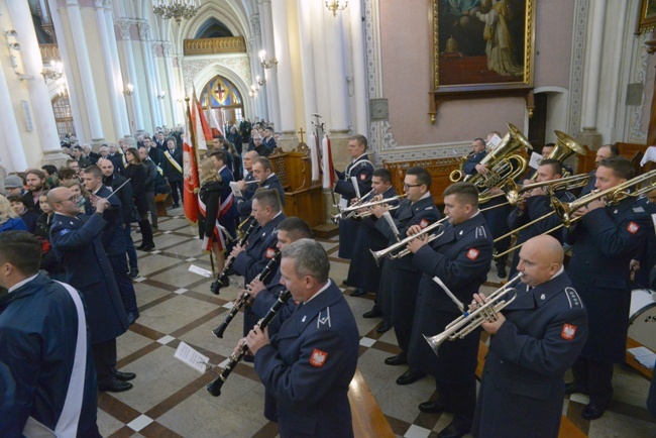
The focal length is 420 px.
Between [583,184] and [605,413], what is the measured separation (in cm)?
209

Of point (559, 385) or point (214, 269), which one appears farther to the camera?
point (214, 269)

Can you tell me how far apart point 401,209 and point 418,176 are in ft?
1.76

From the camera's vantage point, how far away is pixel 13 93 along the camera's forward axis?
29.8 feet

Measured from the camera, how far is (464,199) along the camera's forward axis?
117 inches

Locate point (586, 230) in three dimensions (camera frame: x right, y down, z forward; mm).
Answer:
(2002, 90, 3254)

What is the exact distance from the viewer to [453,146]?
982 centimetres

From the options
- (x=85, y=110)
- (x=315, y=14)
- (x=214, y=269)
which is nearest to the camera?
(x=214, y=269)

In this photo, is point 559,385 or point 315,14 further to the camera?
point 315,14

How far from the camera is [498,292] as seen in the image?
2.38 meters

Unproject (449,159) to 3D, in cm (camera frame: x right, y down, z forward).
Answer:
(271, -132, 939)

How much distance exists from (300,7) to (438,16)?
2970 mm

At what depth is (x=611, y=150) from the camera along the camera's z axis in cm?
451

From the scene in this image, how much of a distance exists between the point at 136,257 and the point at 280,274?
5.16 meters

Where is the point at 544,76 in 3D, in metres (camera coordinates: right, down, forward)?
(5.03, -3.32, 9.77)

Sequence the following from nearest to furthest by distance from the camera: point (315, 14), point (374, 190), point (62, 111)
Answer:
point (374, 190) → point (315, 14) → point (62, 111)

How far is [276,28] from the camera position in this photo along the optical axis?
9.52m

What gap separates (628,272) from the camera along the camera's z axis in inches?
125

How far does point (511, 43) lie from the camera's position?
9.38 m

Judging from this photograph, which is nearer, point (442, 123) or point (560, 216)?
point (560, 216)

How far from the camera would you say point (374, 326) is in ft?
15.8

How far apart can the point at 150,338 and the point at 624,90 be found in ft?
34.4

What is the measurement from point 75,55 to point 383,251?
14.6 m
